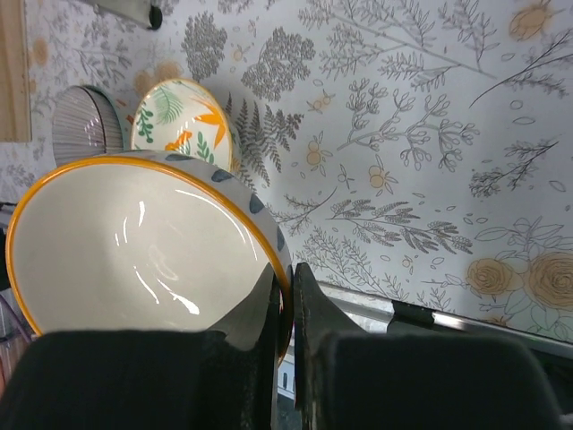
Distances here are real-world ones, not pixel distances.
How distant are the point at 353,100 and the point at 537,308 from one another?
0.196 metres

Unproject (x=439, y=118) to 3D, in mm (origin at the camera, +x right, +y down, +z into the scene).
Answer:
(105, -70, 244)

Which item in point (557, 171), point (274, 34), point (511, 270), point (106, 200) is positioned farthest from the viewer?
point (274, 34)

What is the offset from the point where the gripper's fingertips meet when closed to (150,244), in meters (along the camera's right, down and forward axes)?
(-0.065, -0.007, 0.016)

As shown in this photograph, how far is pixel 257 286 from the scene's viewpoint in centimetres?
10.7

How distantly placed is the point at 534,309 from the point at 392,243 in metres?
0.103

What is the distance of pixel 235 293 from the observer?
0.538 ft

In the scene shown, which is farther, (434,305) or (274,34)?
(274,34)

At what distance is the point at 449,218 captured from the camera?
0.824 ft

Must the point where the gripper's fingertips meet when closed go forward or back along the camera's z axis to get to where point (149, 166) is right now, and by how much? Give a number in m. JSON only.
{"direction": "back", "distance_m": 0.034}

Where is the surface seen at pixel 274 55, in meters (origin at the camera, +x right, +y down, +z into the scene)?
(-0.013, -0.141, 0.302)

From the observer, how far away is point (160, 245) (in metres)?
0.166

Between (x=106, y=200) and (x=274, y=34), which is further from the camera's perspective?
(x=274, y=34)

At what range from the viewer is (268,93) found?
0.311m

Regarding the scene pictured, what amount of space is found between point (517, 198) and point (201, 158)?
27.1 centimetres

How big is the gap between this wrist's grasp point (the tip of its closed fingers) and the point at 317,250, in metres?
0.164

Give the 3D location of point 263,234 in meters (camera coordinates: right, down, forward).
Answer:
(-0.008, 0.005, 0.114)

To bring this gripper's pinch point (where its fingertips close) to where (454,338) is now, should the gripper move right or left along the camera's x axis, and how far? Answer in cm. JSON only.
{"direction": "right", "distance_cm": 1.7}

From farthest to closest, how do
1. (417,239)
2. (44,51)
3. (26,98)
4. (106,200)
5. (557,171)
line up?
1. (26,98)
2. (44,51)
3. (417,239)
4. (557,171)
5. (106,200)

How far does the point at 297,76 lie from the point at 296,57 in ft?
0.050

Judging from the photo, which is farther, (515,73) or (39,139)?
(39,139)

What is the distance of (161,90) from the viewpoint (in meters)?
0.306

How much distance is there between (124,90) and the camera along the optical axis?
409 mm

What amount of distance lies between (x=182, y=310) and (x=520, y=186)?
220mm

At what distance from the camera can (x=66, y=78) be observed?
465 millimetres

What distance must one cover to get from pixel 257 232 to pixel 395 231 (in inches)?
7.26

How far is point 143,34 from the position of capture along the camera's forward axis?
0.379 m
